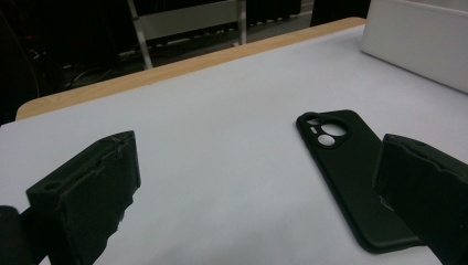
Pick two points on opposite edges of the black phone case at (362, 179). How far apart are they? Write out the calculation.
Actual size ≈ 15.2 cm
Edges: (327, 113), (399, 248)
Apparent size = √((399 − 327)² + (248 − 113)²) = 153 px
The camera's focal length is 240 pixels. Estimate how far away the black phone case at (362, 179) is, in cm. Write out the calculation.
Distance = focal length × actual size / apparent size = 240 × 15.2 / 153 = 23.8 cm
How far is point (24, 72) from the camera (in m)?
1.070
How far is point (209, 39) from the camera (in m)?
2.164
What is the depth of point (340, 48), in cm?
45.7
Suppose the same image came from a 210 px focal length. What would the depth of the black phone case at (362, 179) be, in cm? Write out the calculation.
Distance = focal length × actual size / apparent size = 210 × 15.2 / 153 = 20.9 cm
